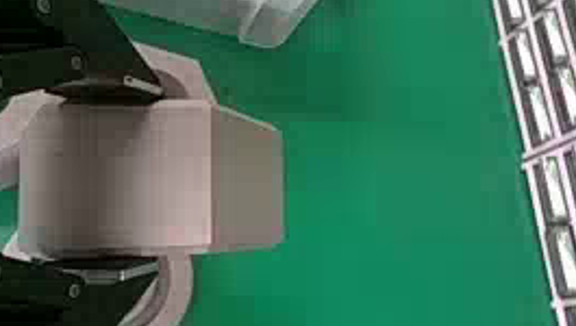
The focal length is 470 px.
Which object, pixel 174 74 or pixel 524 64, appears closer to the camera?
pixel 174 74

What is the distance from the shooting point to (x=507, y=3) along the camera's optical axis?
1.914ft

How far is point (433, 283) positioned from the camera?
42.3 centimetres

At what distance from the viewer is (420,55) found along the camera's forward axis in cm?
52.2

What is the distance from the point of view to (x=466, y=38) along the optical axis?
0.568 metres

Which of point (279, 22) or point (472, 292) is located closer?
point (279, 22)

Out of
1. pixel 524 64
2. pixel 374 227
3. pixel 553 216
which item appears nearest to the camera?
pixel 374 227

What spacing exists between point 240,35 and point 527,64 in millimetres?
355

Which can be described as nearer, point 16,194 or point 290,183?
point 16,194

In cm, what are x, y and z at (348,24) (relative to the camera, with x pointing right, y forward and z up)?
(6.5, 49.1, 14.4)

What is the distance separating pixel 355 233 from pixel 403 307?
0.078 m

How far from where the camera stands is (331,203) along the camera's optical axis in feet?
1.344

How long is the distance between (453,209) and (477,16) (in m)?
0.285

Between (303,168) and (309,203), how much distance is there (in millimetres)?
31

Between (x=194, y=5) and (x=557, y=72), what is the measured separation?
39.6 cm

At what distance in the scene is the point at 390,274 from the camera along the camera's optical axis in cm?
40.8

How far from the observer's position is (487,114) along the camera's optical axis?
53.6cm

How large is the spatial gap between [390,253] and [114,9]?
0.304 metres

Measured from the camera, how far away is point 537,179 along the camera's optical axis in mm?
505

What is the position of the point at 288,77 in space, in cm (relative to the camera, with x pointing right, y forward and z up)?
(0.2, 43.6, 7.8)

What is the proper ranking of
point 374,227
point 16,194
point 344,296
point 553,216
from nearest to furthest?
1. point 16,194
2. point 344,296
3. point 374,227
4. point 553,216

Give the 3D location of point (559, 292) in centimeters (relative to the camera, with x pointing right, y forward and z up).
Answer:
(28.8, 45.9, -13.8)

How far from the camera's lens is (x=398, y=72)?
49.7 cm
